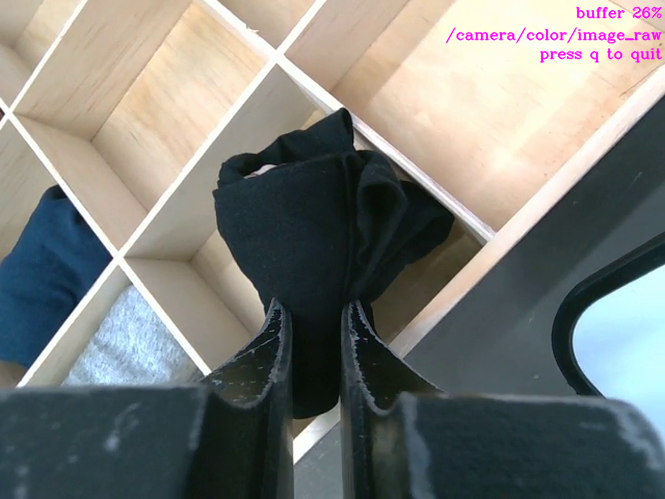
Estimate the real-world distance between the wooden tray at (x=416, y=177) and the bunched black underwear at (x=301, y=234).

The estimated distance from the bunched black underwear at (x=301, y=234) to the wooden tray at (x=416, y=177) is 44 millimeters.

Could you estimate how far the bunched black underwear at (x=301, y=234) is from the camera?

The picture puts the bunched black underwear at (x=301, y=234) at a depth of 134 millimeters.

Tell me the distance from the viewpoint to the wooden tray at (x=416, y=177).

Seen from the camera, the wooden tray at (x=416, y=177) lies at a depth of 139 millimeters.

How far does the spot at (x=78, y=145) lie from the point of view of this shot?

Judging by eye, the spot at (x=78, y=145) is 235 millimeters from the camera.

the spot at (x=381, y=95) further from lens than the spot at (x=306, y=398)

Yep

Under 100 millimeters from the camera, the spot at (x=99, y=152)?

Nope

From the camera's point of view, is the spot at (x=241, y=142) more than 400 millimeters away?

Nope

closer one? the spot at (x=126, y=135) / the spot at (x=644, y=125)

Looking at the spot at (x=126, y=135) and the spot at (x=644, y=125), the camera sits closer to the spot at (x=644, y=125).

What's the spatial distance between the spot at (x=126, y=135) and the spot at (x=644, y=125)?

The spot at (x=644, y=125) lies at a distance from the spot at (x=126, y=135) of about 262 millimeters.

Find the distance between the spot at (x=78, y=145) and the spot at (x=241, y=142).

A straight line from the spot at (x=78, y=145) to the spot at (x=241, y=142) would be 122 millimeters long.

